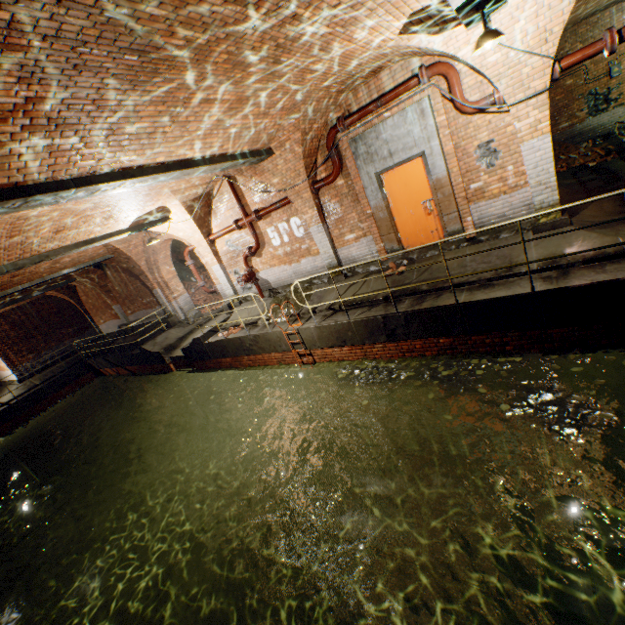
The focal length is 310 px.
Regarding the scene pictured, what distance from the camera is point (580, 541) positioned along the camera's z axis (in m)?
6.02

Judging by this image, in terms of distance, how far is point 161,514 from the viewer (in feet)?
40.0

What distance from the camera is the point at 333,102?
284 inches

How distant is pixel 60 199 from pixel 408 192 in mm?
6927

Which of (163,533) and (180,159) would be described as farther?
(163,533)

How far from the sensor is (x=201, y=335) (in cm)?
1138

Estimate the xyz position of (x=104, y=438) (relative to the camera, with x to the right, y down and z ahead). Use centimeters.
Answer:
(-1247, 760, 1878)

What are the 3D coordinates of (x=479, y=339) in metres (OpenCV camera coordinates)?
(3.37, 0.54, 6.32)

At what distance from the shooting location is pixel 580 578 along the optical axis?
571 centimetres

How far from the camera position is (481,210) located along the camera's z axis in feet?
23.6

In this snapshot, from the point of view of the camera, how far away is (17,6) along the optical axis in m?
2.11

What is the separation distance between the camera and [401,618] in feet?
21.2

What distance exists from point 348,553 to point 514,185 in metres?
9.53

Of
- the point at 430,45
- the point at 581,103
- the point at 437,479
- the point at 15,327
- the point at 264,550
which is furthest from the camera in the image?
the point at 15,327

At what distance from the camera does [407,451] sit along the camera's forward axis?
8.77m

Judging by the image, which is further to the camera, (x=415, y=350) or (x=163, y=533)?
(x=163, y=533)

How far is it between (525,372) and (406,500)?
453 cm

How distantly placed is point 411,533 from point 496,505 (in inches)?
82.0

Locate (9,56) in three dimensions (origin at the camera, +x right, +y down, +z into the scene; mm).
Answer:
(-2369, -2003, 2441)

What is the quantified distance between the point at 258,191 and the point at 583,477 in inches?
409

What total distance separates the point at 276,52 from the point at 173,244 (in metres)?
18.3

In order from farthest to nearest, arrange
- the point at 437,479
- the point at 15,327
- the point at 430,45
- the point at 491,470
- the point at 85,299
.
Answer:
the point at 85,299, the point at 15,327, the point at 437,479, the point at 491,470, the point at 430,45

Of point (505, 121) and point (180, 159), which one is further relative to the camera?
point (505, 121)
